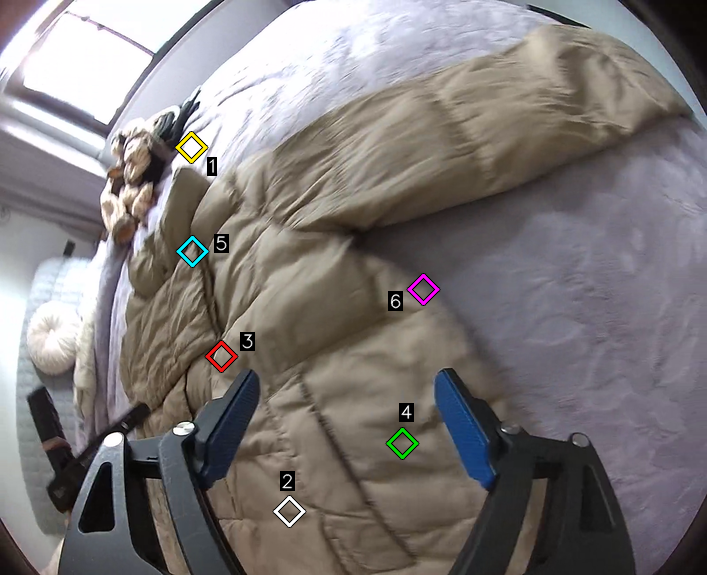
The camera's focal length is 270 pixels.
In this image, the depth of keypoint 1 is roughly 56.4 cm.
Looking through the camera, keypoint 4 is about 12.1 cm away.
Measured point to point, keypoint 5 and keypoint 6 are 29.1 cm apart.
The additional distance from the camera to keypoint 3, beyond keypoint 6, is 5.2 cm.
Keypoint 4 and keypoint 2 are 9.3 cm apart.
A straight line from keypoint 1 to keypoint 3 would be 66.0 cm long.
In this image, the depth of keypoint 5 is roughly 30.6 cm.
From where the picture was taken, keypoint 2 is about 13.5 cm away.
